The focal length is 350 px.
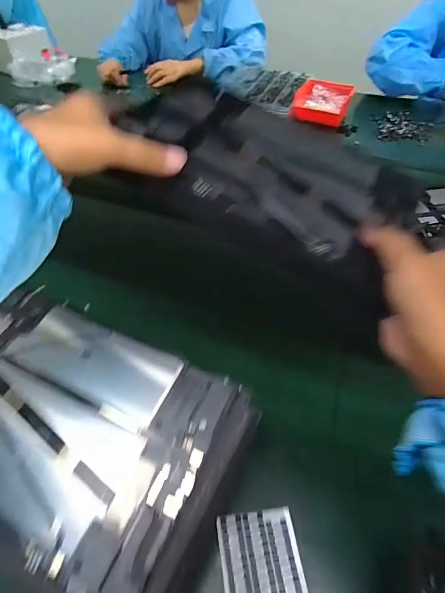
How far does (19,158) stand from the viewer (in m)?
0.18

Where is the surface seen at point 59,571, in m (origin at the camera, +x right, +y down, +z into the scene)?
(-0.092, 0.155, 0.197)

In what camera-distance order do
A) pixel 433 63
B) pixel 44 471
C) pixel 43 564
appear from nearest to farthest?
pixel 43 564 < pixel 44 471 < pixel 433 63

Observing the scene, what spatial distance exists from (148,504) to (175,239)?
0.913 ft

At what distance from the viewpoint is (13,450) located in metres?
0.23

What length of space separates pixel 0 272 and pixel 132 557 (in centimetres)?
17.5

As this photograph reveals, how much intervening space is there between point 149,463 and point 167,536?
0.140 feet

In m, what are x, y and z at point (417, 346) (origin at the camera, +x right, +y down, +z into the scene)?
(0.114, 0.029, 0.206)

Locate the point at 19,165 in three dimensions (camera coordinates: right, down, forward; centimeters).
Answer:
(-10.3, -6.6, 17.7)

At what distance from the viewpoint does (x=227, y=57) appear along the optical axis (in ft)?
3.36

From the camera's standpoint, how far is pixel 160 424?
9.56 inches

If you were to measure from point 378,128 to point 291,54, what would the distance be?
532 mm

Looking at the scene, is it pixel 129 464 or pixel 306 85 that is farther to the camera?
pixel 306 85

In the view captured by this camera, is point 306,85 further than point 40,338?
Yes

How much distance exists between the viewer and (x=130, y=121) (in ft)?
0.85

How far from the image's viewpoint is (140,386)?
10.41 inches

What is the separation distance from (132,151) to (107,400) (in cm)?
17.3

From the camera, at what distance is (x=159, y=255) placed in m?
0.41

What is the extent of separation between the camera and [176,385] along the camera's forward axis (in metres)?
0.26

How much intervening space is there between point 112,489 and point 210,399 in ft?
0.27

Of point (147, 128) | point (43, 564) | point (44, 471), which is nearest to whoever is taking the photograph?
point (43, 564)

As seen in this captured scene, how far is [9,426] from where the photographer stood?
243 mm

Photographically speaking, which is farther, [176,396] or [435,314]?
[176,396]
